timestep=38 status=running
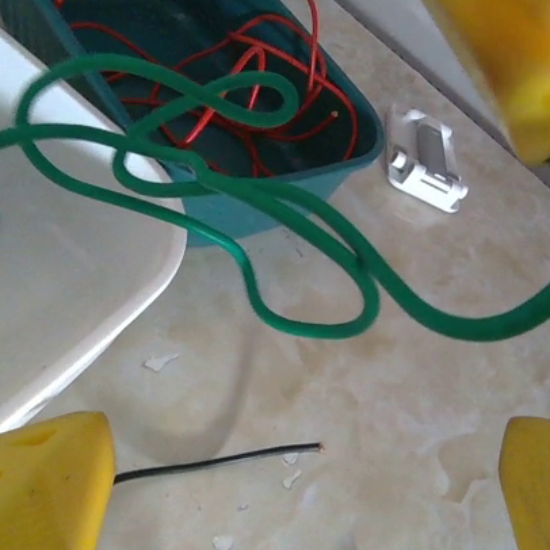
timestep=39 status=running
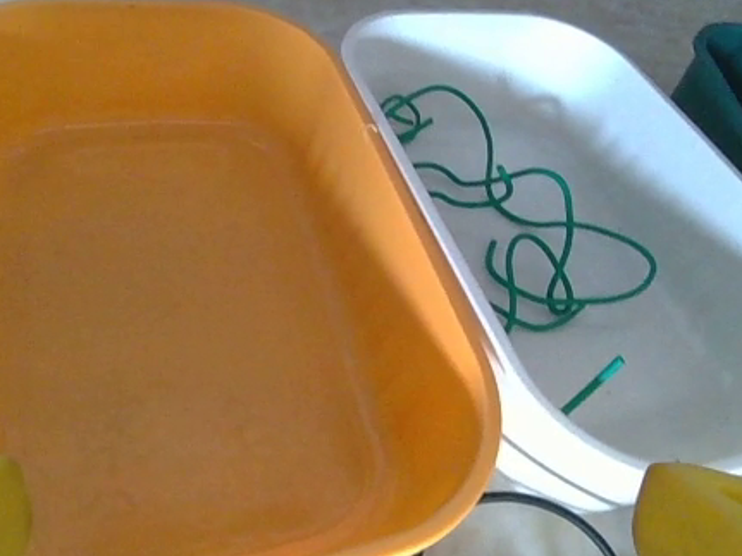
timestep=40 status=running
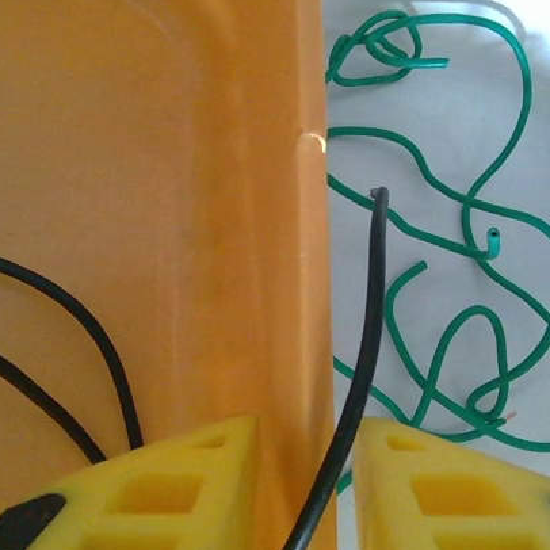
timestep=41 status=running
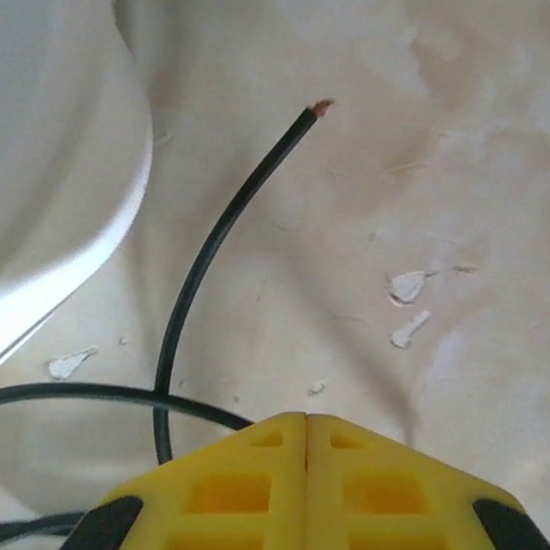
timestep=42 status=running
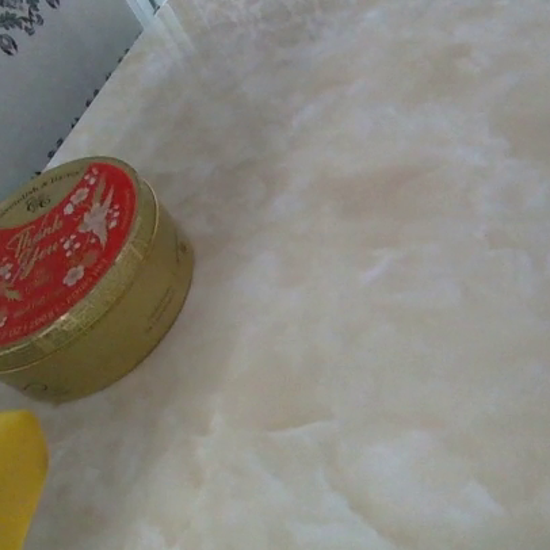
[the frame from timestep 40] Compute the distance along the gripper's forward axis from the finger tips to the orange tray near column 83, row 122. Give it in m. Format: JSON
{"estimate_m": 0.078}
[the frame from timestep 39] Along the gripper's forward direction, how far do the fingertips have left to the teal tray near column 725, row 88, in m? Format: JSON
{"estimate_m": 0.285}
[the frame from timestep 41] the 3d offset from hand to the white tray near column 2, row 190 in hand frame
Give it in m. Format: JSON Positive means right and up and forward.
{"right_m": -0.037, "up_m": 0.050, "forward_m": -0.009}
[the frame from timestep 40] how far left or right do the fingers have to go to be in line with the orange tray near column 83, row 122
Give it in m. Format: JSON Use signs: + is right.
{"right_m": -0.062}
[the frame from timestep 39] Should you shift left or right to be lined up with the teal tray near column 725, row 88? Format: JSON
{"estimate": "right"}
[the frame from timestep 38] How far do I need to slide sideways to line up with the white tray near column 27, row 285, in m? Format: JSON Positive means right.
{"right_m": -0.118}
